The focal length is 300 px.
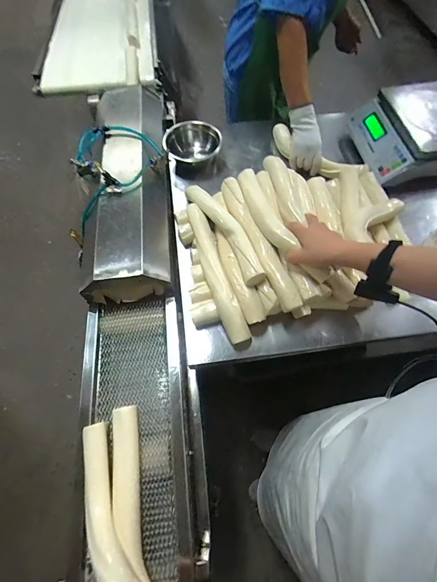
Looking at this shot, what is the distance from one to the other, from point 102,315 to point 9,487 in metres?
1.112

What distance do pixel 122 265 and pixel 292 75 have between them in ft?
2.217

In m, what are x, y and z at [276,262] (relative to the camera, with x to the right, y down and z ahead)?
(0.123, -0.062, 0.629)

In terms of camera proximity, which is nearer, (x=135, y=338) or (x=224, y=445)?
(x=135, y=338)

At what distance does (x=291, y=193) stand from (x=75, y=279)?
1374mm

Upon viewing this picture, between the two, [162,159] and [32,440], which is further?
[32,440]

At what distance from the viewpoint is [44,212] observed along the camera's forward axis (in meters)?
1.798

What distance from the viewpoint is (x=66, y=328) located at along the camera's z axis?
1.597 m

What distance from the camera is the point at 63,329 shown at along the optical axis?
1.593 meters

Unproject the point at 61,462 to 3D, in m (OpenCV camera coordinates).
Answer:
(-0.689, 0.755, 1.300)

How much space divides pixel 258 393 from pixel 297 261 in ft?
3.005

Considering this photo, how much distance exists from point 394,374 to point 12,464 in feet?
5.460

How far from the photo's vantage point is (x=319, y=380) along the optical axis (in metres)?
1.320

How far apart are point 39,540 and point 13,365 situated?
0.755 metres

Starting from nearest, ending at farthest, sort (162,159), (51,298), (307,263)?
(307,263)
(162,159)
(51,298)

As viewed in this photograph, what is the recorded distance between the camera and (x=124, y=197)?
2.360ft

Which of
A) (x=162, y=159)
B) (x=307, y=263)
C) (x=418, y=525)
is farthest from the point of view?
(x=162, y=159)

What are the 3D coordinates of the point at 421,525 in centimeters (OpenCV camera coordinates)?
(13.7, 15.8, 19.9)

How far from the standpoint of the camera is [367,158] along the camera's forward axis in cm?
91.3

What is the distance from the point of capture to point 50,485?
4.187ft

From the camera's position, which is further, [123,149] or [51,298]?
[51,298]

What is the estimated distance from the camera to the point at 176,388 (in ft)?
2.022

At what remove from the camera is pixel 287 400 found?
1.335 metres
